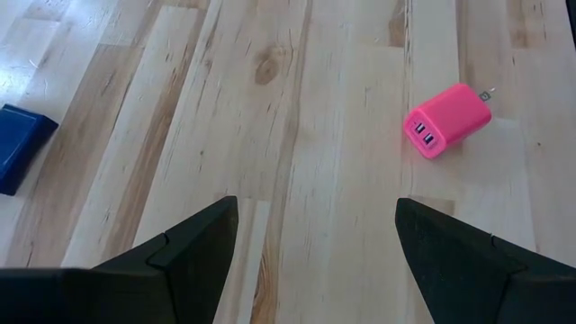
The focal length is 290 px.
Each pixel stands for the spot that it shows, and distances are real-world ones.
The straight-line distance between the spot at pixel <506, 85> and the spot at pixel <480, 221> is 0.12 m.
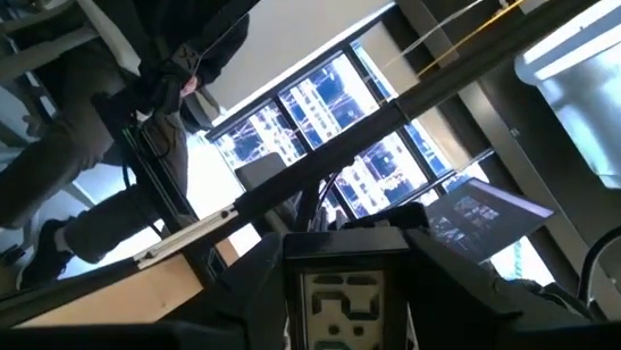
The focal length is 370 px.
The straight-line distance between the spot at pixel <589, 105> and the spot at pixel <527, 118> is 0.58 m.
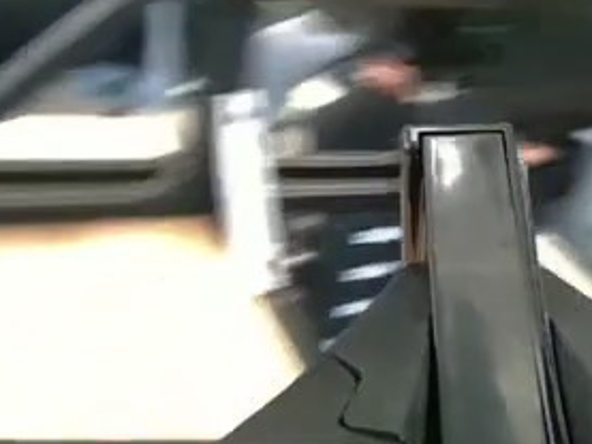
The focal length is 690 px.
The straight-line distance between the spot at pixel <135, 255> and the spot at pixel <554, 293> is 0.47 m.
